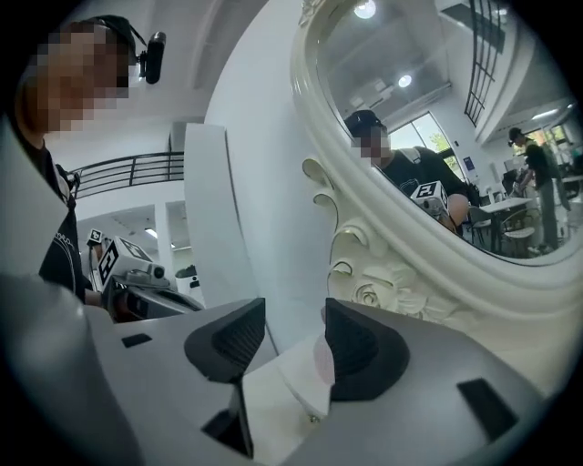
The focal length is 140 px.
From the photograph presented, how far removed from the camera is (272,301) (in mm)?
534

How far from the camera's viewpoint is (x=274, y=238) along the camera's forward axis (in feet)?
1.43

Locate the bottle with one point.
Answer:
[322,359]

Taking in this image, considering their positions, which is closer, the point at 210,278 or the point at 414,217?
the point at 414,217

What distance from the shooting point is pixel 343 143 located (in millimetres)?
158

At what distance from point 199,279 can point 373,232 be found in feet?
2.16

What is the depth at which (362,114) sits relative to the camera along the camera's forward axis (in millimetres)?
152

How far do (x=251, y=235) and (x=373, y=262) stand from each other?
1.677 ft

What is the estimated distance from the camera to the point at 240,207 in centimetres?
65.2

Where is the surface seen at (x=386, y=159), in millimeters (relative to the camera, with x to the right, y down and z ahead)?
(117, -89, 139)

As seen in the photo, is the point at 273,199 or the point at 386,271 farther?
the point at 273,199

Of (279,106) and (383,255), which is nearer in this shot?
(383,255)

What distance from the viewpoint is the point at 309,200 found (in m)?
0.29

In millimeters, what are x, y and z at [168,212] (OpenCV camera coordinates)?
(-2557, -402, 2286)

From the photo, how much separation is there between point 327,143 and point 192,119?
17.312 feet

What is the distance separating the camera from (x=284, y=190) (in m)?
0.36

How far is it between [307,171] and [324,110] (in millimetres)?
103

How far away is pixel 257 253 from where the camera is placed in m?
0.57
